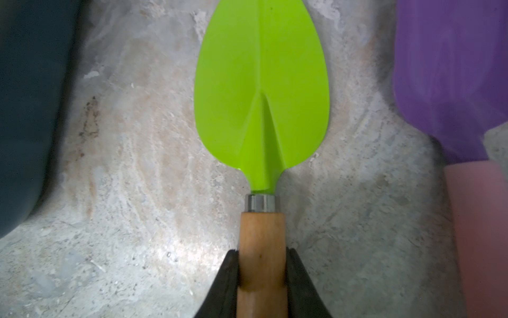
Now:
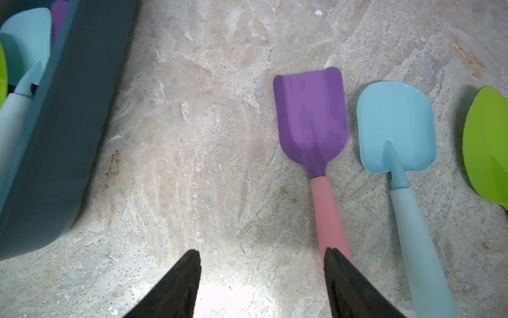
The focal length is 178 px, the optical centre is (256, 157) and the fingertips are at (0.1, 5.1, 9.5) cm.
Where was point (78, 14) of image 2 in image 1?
out of view
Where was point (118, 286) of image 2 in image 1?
[105, 306]
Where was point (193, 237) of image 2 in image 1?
[217, 247]
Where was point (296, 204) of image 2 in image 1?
[407, 208]
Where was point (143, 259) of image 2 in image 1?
[141, 272]
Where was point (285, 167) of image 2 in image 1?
[387, 138]
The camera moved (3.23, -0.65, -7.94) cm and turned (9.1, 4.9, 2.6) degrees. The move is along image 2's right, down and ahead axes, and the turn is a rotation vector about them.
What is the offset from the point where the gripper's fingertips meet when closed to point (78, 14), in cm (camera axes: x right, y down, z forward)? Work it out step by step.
Match in image 1: out of view, so can't triangulate
Estimated depth ~ 14.1 cm
Right of the camera ~ -14.2 cm
Down from the camera ~ -10.6 cm
From the fingertips = (right, down, depth) - fingertips = (-14.2, -10.6, 14.1) - (0.1, 5.1, 9.5) = (-14.3, -15.7, 4.6) cm
Would closing now pinch that exact spot? no
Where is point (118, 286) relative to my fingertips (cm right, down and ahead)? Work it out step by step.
Match in image 1: (105, 306)
Lens distortion: small
With the camera's turn undone = (105, 306) rotated by (-9.1, -4.9, -2.6) degrees = (54, 390)
Shift in y = 390 - 286 = 104 px
Pixels from centre = 390 - 157 = 233 px
Depth = (focal length * move down - pixels from centre * move ahead) / shift = (178 * (-0.65) - 233 * (-7.94)) / 104 = (-115.7 - (-1850.02)) / 104 = 1734.32 / 104 = 16.7 cm
Right of the camera ~ -13.1 cm
Down from the camera ~ 11.3 cm
From the fingertips = (right, down, depth) - fingertips = (-13.1, 11.3, 16.7) - (0.1, 5.1, 9.5) = (-13.2, 6.2, 7.2) cm
Would closing now pinch that exact spot? no
